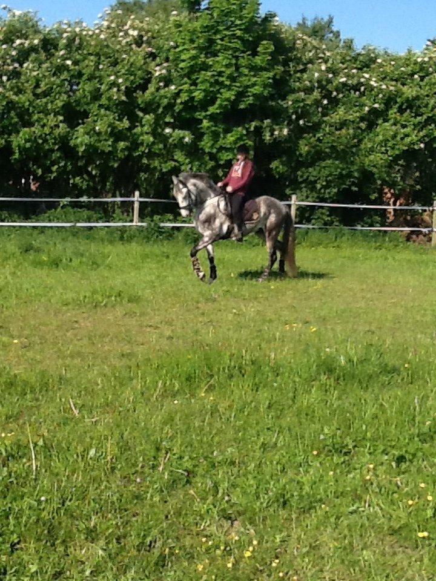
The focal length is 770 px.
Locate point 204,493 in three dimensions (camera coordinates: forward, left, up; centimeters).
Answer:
(480, 8, -126)

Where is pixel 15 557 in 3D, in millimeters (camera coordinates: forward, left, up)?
(4160, 1089, -1434)

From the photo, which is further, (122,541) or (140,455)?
(140,455)

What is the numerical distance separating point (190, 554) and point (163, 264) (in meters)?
11.6

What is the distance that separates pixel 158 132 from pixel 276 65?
3.80m

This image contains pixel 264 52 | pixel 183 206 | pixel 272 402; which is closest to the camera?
pixel 272 402

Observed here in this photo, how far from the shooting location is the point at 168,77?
2139 centimetres

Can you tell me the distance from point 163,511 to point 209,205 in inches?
367

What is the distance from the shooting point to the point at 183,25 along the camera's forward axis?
2108cm

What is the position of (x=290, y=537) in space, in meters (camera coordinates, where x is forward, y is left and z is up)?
(4.38, -0.41, -1.40)

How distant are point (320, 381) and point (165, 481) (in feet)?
7.03

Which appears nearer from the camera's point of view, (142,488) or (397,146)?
(142,488)

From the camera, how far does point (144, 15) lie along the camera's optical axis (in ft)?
87.6

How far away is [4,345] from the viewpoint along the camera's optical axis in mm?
8047

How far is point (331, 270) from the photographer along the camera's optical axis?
15.9 metres

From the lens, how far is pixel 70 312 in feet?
33.2

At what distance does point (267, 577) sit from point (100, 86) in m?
18.9

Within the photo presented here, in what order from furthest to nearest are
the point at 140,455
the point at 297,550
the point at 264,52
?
the point at 264,52, the point at 140,455, the point at 297,550

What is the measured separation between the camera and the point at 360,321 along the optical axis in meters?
10.0

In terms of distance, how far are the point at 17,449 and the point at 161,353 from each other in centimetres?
259

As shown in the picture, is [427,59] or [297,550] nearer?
[297,550]

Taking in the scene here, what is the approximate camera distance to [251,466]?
5.09 metres

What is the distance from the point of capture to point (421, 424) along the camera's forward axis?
5.66 meters
